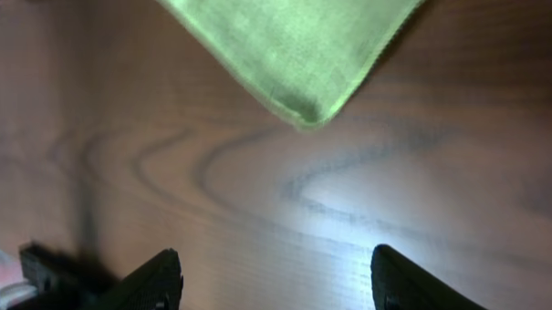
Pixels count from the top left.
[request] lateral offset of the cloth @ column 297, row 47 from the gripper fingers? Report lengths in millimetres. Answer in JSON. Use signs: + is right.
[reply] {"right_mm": 17}
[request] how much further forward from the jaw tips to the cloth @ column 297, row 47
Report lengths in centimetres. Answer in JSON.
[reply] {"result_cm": 13.3}
